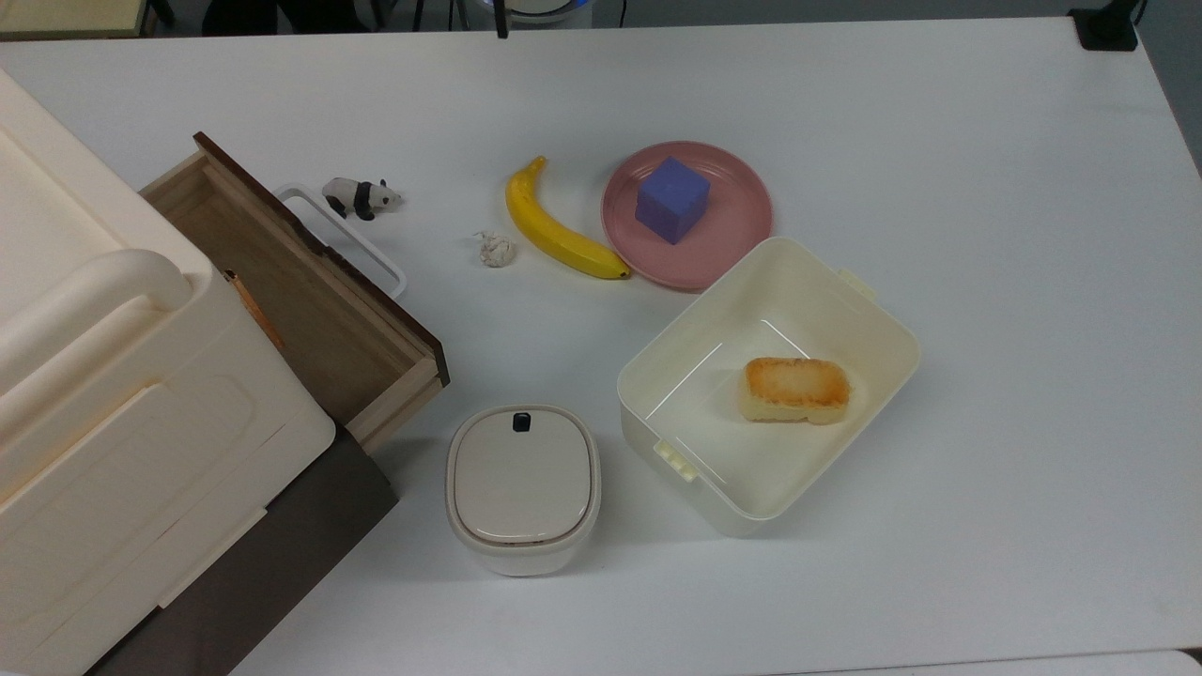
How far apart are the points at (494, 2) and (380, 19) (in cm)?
9.2
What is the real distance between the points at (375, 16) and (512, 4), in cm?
10.3
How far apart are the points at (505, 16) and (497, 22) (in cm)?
0.7
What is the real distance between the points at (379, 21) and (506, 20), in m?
0.096
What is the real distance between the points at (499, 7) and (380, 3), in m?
0.093
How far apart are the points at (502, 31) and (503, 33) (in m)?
0.003
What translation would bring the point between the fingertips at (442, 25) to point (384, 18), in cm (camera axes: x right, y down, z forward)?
-4.3, -0.5, -0.2
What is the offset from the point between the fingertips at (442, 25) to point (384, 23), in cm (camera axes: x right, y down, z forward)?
-4.4, -0.1, -0.1
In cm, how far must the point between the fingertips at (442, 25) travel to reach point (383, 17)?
4.4
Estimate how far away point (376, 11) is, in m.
0.612
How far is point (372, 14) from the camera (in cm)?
61.5
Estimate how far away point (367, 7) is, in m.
0.615
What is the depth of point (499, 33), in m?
0.616
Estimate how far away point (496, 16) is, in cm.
60.3
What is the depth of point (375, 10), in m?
0.612
